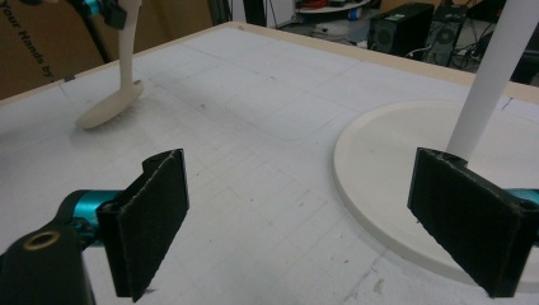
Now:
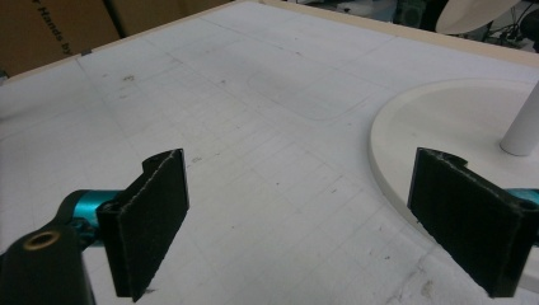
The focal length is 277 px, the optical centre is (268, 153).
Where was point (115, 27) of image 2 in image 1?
[99, 52]
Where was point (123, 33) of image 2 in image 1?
[107, 59]
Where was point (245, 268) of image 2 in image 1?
[222, 278]
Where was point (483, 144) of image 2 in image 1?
hidden
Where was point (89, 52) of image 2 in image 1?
[73, 78]
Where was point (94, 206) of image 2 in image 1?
on the gripper
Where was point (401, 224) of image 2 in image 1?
[359, 231]
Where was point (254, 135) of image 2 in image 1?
[231, 155]
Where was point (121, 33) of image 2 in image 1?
[105, 59]
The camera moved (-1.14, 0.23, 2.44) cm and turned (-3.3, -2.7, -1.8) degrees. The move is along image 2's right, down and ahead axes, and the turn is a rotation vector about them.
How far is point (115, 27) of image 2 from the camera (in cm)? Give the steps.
Same point in image 1: (99, 52)
Lens distortion: small
Without the rotation = (99, 52) rotated by (3.3, 2.7, 1.8) degrees = (116, 31)
Disparity in y = 31 - 27 = 4 px, too small to triangulate
Depth by eye ≈ 151.9 cm
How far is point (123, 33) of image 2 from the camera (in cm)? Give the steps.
Same point in image 1: (107, 59)
Lens distortion: small
Without the rotation = (107, 59) rotated by (3.3, 2.7, 1.8) degrees = (124, 39)
Disparity in y = 39 - 33 = 6 px, too small to triangulate
Depth by eye ≈ 154.8 cm
